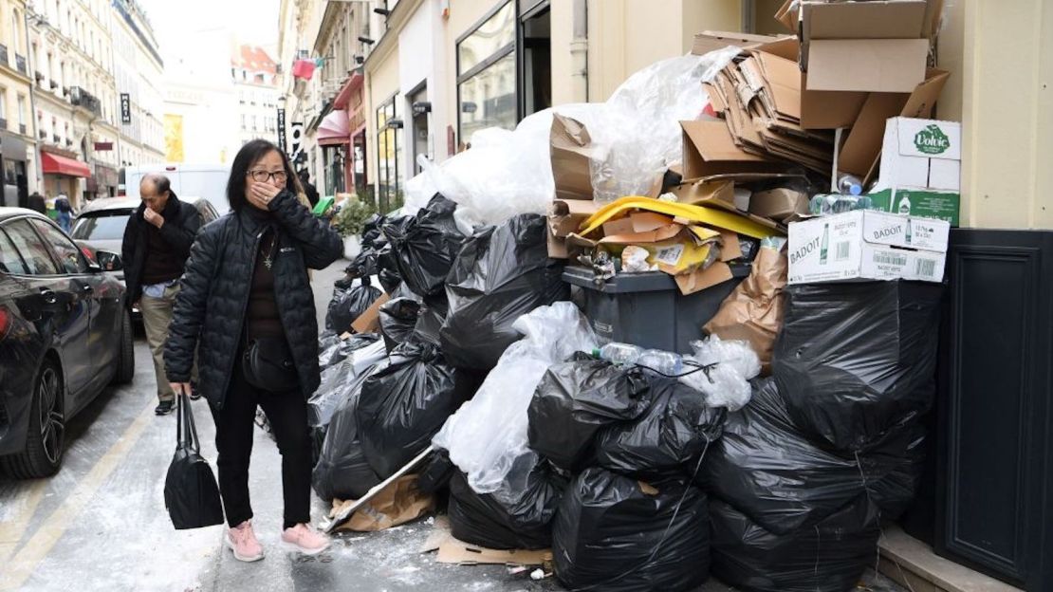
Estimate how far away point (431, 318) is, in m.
4.414
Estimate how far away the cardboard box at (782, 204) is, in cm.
352.3
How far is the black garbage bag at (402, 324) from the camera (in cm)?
492.2
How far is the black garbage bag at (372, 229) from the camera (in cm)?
708.6
